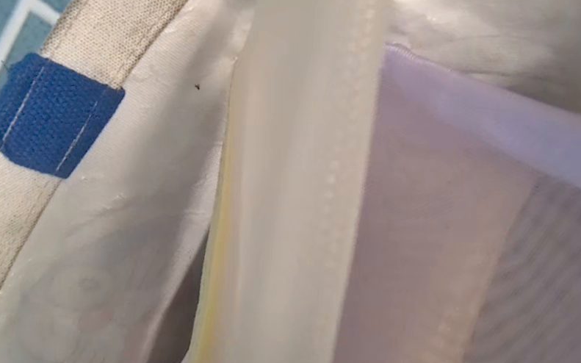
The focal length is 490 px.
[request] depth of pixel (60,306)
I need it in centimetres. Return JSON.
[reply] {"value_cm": 19.7}
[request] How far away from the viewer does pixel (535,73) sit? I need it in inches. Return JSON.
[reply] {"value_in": 6.1}
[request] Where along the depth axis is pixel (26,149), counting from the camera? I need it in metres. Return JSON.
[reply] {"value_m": 0.160}
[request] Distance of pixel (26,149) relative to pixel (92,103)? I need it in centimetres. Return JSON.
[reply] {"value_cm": 2.7}
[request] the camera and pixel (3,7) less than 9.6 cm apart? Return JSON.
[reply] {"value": false}
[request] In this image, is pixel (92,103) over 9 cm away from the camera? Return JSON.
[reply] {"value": true}
